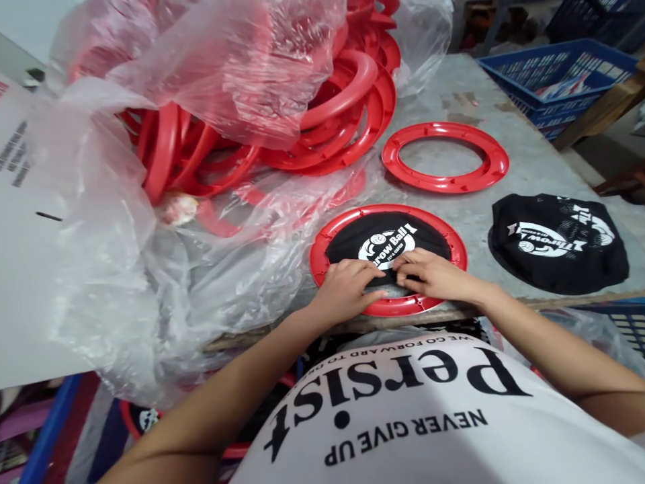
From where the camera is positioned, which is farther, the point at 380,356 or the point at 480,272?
the point at 480,272

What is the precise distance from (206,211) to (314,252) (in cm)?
27.3

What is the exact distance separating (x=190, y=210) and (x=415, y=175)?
521mm

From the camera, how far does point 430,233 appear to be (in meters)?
0.379

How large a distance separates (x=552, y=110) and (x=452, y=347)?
1489 mm

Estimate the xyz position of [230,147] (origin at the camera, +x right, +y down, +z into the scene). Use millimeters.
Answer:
(-235, -334, 640)

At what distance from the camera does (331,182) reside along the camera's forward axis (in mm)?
439

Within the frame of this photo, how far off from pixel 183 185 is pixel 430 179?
23.11 inches

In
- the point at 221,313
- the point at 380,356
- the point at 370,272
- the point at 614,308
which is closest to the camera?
the point at 380,356

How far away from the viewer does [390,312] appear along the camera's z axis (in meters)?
0.343

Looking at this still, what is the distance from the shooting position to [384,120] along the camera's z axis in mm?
403

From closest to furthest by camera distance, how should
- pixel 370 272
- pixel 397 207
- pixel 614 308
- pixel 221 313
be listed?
1. pixel 370 272
2. pixel 221 313
3. pixel 397 207
4. pixel 614 308

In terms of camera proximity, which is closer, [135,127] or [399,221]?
[399,221]

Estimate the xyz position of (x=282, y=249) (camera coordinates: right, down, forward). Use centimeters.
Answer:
(-6.8, 1.9, 42.2)

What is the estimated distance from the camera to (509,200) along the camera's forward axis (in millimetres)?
381

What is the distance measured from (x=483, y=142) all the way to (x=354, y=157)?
1.170ft

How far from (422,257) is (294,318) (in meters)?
0.219

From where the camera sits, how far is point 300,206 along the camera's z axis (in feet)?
1.408

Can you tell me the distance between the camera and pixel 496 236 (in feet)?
1.178

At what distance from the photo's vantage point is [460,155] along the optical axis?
0.486 meters

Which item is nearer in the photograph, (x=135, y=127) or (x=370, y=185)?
(x=370, y=185)

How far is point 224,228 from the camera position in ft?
1.637

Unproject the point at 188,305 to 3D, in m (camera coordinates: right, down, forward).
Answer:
(-0.208, 0.136, 0.403)
